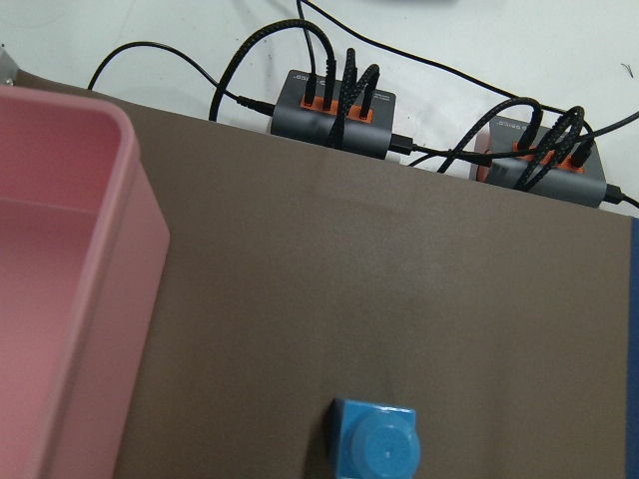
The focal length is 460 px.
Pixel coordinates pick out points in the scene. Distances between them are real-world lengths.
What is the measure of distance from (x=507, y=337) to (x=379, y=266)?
0.078 m

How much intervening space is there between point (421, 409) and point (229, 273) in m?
0.122

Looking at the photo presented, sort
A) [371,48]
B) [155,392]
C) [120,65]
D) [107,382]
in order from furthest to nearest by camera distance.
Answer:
[371,48], [120,65], [155,392], [107,382]

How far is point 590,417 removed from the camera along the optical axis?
241 mm

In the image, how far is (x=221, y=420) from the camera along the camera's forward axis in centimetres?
22.4

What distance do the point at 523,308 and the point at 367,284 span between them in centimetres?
8.8

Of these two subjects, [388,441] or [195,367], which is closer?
[388,441]

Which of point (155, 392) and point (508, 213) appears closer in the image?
point (155, 392)

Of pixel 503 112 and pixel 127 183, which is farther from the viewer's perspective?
pixel 503 112

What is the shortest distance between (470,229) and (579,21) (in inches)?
13.05

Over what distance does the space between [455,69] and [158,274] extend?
33.3 centimetres

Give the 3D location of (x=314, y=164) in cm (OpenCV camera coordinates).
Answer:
(-0.4, -4.3, 27.0)

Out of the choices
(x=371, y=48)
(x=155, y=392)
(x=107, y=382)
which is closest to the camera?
(x=107, y=382)

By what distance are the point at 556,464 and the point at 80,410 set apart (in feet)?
0.728

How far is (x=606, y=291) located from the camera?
26.2 cm

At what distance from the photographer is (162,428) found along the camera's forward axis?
0.724 ft

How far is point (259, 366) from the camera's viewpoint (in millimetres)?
233

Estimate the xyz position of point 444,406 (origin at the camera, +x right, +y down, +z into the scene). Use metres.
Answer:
(0.063, 0.086, 0.236)

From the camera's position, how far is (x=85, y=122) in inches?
6.45

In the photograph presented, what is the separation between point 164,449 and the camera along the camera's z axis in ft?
0.716

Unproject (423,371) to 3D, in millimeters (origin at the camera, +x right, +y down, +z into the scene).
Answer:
(54, 70, 240)

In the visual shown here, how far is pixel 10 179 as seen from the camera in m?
0.221

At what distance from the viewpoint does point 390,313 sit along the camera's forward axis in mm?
248
